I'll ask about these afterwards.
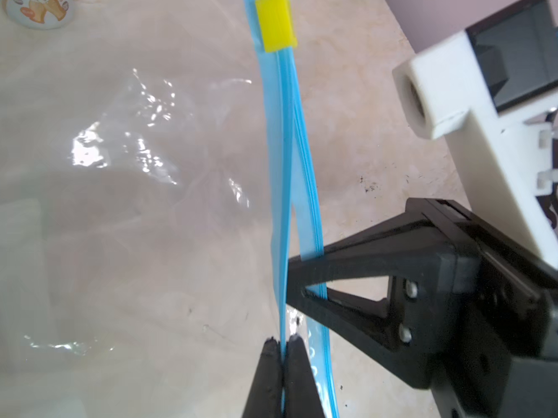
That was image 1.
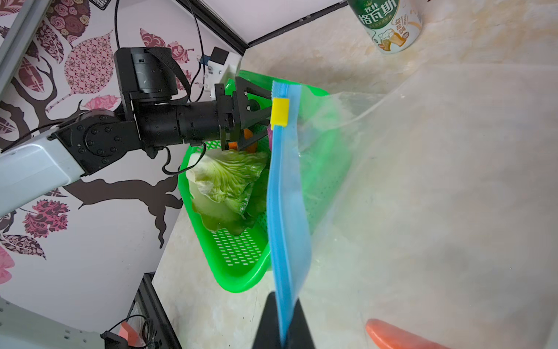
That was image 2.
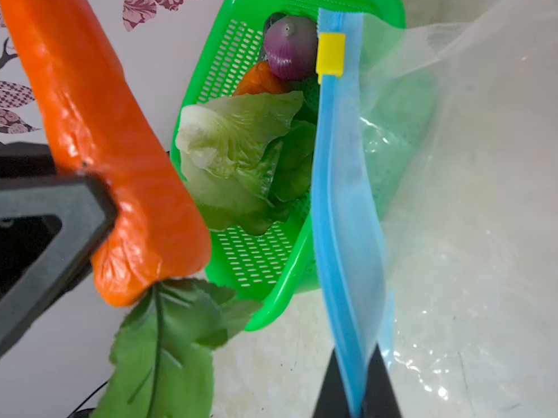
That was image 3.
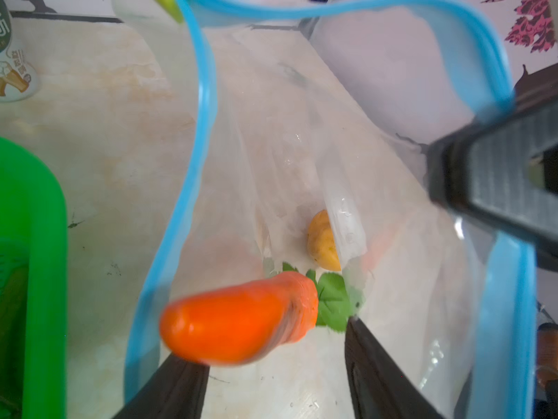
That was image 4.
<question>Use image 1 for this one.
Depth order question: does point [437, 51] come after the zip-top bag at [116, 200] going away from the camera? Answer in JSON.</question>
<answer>{"value": false}</answer>
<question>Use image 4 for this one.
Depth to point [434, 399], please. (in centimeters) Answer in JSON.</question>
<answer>{"value_cm": 31.5}</answer>
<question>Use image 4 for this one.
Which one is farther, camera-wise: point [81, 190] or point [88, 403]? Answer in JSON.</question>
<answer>{"value": "point [81, 190]"}</answer>
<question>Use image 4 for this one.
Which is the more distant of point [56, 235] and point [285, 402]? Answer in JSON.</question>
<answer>{"value": "point [285, 402]"}</answer>
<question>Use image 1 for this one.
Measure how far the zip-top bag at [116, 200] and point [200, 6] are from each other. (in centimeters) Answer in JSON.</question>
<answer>{"value_cm": 27.8}</answer>
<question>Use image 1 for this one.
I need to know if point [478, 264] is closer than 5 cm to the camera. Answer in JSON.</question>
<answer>{"value": false}</answer>
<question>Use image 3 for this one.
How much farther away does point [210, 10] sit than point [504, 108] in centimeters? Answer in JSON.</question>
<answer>{"value_cm": 49.5}</answer>
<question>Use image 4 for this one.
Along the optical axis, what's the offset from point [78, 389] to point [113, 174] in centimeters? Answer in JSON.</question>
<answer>{"value_cm": 7.5}</answer>
